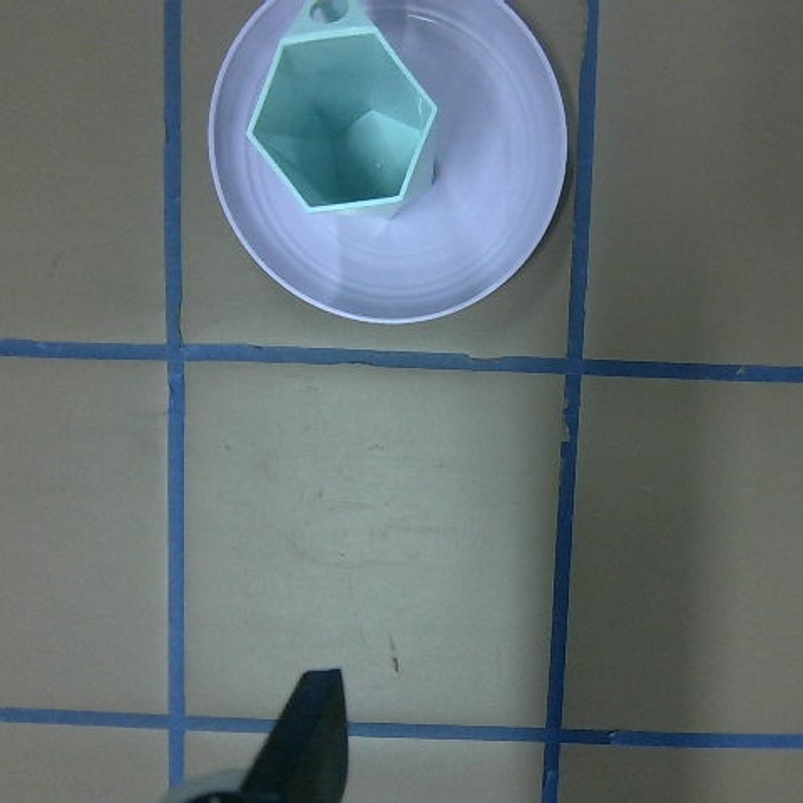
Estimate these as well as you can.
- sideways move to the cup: Left: 12 centimetres
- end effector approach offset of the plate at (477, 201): 31 centimetres
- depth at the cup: 44 centimetres
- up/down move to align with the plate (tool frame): Up: 14 centimetres
